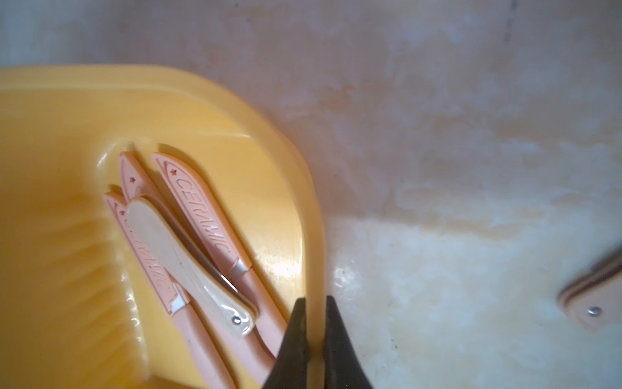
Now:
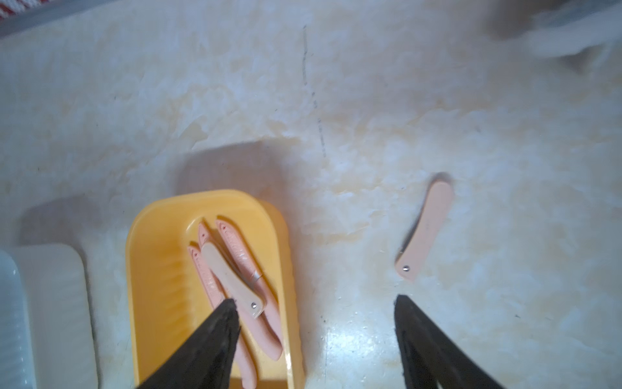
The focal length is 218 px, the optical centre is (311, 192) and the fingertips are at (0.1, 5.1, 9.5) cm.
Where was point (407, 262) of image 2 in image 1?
[601, 303]
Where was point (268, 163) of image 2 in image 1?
[357, 27]
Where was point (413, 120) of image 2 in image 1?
out of view
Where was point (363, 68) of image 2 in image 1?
out of view
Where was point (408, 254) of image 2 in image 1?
[608, 291]
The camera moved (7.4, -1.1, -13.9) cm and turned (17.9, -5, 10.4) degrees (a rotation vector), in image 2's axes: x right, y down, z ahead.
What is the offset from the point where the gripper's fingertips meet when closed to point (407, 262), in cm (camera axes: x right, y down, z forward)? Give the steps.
Match in image 1: (601, 303)
Lens distortion: small
Without the rotation = (601, 303) rotated by (-17.9, 5, -10.4) degrees = (770, 351)
Shift in x = 770 − 407 = 363 px
Pixels from centre = 770 − 311 = 459 px
Depth = (focal length × move right − pixels from centre × move ahead) ÷ shift = (218 × 7.4 − 459 × (-13.9)) ÷ 363 = (1613.2 − (-6380.1)) ÷ 363 = 7993.3 ÷ 363 = 22.0 cm
Right of the camera ≈ 9.7 cm
Down from the camera ≈ 6.6 cm
From the fingertips = (right, down, depth) − fingertips = (9.7, 6.6, 22.0) − (0.1, 5.1, 9.5) = (9.6, 1.5, 12.5) cm
Between the fingers? no
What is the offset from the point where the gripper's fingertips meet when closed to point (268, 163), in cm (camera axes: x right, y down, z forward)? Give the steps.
Match in image 1: (357, 27)
Lens distortion: small
Without the rotation = (357, 27) rotated by (-17.9, 5, -10.4) degrees = (347, 108)
Shift in x = 347 − 268 = 79 px
Pixels from centre = 347 − 311 = 36 px
Depth = (focal length × move right − pixels from centre × move ahead) ÷ shift = (218 × 7.4 − 36 × (-13.9)) ÷ 79 = (1613.2 − (-500.4)) ÷ 79 = 2113.6 ÷ 79 = 26.8 cm
Right of the camera ≈ -5.3 cm
Down from the camera ≈ -3.3 cm
From the fingertips = (right, down, depth) − fingertips = (-5.3, -3.3, 26.8) − (0.1, 5.1, 9.5) = (-5.4, -8.4, 17.3) cm
Between the fingers? no
